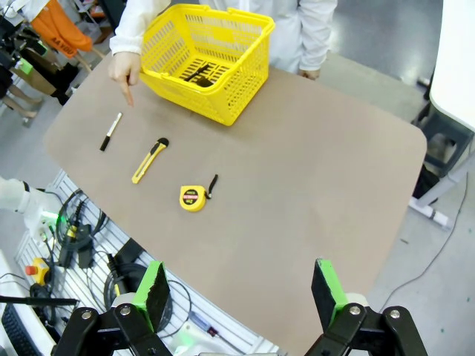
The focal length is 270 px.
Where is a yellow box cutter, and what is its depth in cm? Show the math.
Pixel: (162, 142)
Opposite edges: (132, 181), (165, 138)
Size in the image = √((165 − 132)² + (181 − 138)²) = 54 px
Actual size ≈ 14.4 cm
Depth = focal length × actual size ÷ size in the image = 270 × 14.4 ÷ 54 = 72.0 cm
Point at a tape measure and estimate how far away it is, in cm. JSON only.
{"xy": [194, 196], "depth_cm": 60.3}
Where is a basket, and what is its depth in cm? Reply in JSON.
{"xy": [205, 55], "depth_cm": 77.6}
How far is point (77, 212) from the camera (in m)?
0.854
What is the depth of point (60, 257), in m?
0.781
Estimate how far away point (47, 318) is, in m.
0.723
